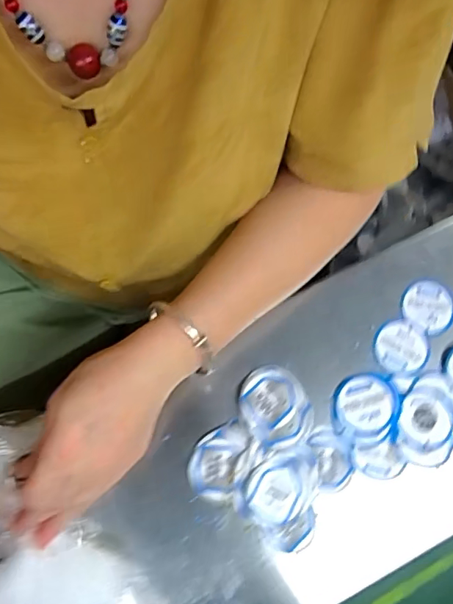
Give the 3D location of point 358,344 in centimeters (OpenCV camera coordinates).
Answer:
(11.7, 3.8, 42.6)

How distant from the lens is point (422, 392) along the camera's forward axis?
0.411 meters

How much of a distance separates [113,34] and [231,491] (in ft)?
1.023

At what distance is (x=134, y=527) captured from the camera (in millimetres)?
364

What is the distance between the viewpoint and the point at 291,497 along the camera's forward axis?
0.376m

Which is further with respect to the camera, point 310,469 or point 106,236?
point 310,469

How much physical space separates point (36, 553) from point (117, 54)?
0.326 metres

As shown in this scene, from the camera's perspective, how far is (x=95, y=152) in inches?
11.99

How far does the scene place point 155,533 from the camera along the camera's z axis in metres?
0.365

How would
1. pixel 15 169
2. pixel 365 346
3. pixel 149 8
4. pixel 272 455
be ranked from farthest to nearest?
pixel 365 346 → pixel 272 455 → pixel 15 169 → pixel 149 8

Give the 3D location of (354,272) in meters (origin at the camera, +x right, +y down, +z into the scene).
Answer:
(0.119, -0.026, 0.450)

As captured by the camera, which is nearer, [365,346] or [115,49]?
[115,49]

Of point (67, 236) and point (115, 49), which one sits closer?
point (115, 49)

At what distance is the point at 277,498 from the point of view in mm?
373

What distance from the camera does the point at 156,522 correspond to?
36.7 centimetres

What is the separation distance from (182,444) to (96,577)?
0.375 feet

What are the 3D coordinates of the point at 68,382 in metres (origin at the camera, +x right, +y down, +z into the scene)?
(-0.105, 0.054, 0.323)

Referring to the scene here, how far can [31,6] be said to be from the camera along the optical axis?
235 millimetres

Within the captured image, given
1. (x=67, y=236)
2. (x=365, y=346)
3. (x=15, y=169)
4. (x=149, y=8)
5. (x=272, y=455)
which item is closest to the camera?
(x=149, y=8)

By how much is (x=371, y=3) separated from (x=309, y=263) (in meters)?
0.171

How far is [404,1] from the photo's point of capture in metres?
0.223

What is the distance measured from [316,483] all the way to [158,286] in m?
0.250

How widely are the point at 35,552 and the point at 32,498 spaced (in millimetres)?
56
